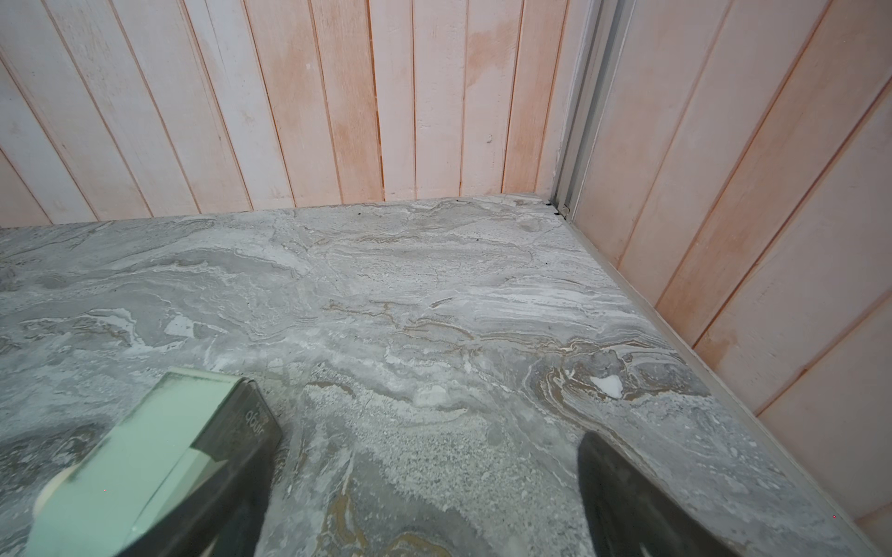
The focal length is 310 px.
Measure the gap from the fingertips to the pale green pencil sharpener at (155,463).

The pale green pencil sharpener at (155,463) is 13.0 centimetres away.

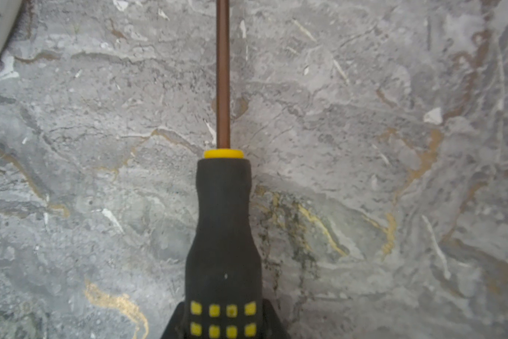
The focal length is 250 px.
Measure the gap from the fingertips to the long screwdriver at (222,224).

The long screwdriver at (222,224) is 4.2 centimetres away.

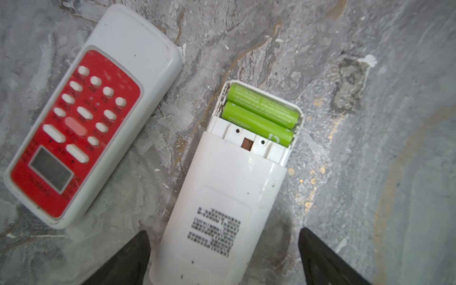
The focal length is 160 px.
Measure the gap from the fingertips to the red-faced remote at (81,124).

The red-faced remote at (81,124) is 10.6 centimetres away.

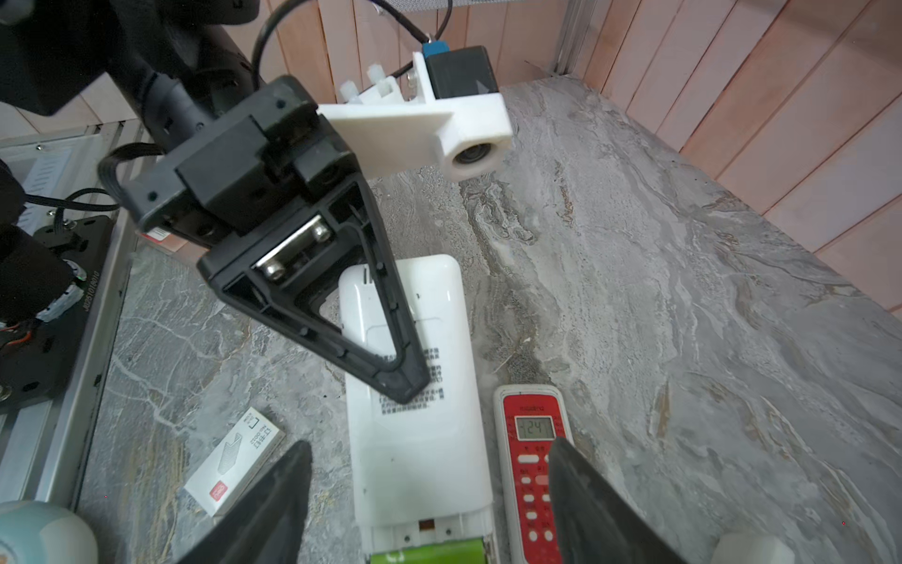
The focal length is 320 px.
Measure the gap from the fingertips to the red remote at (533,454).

The red remote at (533,454) is 15.9 centimetres away.

